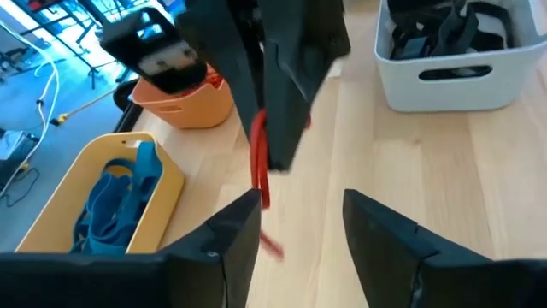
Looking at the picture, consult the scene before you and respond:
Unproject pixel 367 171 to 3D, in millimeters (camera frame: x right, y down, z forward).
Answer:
(99, 16, 297)

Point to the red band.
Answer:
[259, 162]

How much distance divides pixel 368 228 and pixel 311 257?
0.206m

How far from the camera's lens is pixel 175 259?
3.8 centimetres

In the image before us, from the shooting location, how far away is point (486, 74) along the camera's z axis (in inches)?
9.69

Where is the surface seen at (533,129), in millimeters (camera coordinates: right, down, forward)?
(243, -26, 258)

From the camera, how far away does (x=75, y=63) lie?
3.477m

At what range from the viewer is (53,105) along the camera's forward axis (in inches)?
119.89

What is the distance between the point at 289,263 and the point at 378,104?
0.698 feet

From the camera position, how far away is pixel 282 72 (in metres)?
0.111

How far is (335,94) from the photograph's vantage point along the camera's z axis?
374mm

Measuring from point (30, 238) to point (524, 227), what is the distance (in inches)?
19.86

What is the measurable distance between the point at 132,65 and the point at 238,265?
14.3cm

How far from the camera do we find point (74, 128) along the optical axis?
2575 mm

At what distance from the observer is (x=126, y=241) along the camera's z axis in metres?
0.317

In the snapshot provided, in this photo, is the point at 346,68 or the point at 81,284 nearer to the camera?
the point at 81,284

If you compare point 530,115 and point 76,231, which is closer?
point 530,115

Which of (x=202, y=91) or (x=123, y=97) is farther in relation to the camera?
(x=123, y=97)
